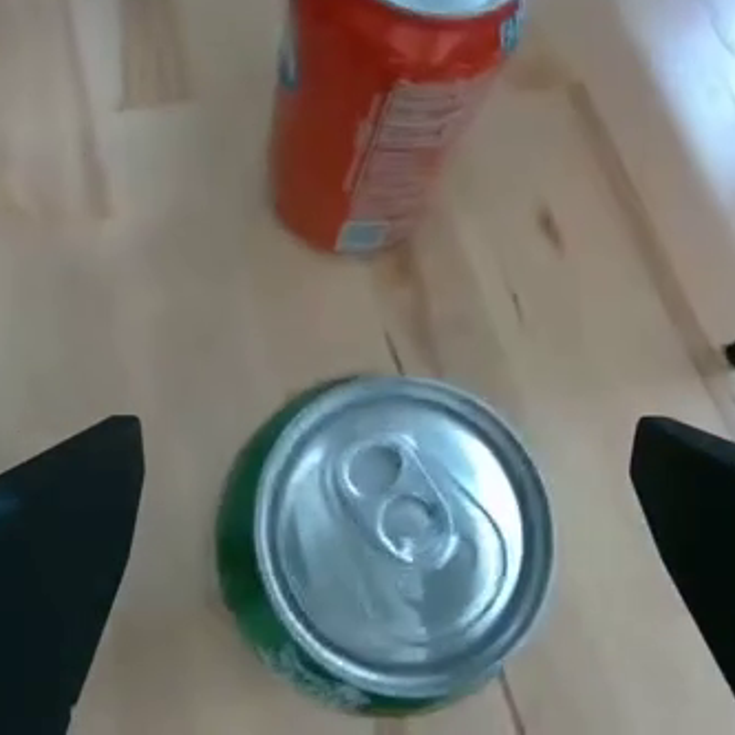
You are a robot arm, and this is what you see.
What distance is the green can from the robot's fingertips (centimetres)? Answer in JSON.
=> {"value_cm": 2.1}
